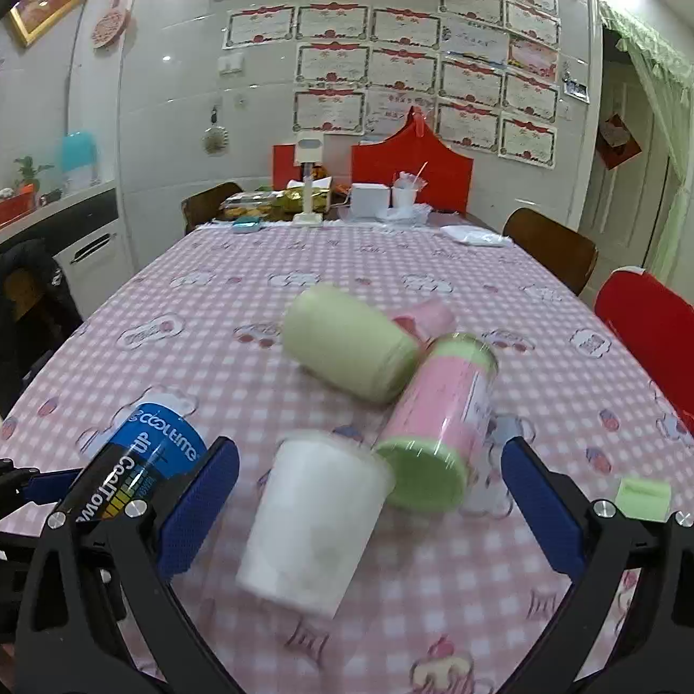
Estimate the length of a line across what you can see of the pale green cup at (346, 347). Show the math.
Actual span ≈ 7.4 cm
Opposite edges: (328, 382), (369, 306)
Span in pixels = √((369 - 328)² + (382 - 306)²) = 86 px
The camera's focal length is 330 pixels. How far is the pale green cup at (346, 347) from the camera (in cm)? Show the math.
Distance = focal length × actual span / span in pixels = 330 × 7.4 / 86 = 28.4 cm
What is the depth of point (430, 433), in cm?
18.1
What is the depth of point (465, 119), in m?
1.037
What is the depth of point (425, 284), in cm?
51.2
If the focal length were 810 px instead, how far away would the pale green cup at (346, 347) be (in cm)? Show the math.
Distance = focal length × actual span / span in pixels = 810 × 7.4 / 86 = 69.7 cm
